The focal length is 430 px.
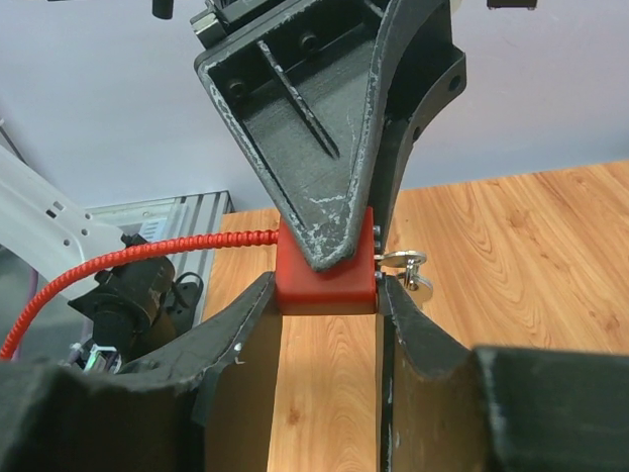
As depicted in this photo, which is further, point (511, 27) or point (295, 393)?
point (511, 27)

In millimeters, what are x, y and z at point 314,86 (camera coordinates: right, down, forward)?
(0, -51, 149)

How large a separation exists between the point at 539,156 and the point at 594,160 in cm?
10.3

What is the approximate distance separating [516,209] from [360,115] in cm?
53.9

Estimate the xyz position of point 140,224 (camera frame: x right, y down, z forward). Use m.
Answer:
(-0.276, -0.018, 0.708)

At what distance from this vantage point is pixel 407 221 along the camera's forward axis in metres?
0.621

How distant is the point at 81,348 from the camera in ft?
1.744

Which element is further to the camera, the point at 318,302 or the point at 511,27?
the point at 511,27

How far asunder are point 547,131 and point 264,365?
0.706 meters

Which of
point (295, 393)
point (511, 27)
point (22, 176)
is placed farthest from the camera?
point (511, 27)

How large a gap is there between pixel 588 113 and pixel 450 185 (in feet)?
0.805

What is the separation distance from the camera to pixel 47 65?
59.8 cm

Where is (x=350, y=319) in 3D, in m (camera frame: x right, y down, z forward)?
(0.043, 0.098, 0.508)

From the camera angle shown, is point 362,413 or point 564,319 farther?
point 564,319

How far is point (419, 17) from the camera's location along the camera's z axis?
0.480 feet

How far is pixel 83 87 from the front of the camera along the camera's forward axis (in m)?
0.619

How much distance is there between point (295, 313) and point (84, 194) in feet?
2.373

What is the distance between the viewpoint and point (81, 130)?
2.182 feet

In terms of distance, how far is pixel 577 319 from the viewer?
1.501ft

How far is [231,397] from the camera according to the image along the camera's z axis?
0.290ft

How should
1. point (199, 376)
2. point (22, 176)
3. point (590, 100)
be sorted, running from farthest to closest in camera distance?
point (590, 100) > point (22, 176) > point (199, 376)

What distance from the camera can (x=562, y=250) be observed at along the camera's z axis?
53.4 cm

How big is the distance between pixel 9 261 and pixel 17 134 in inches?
7.53
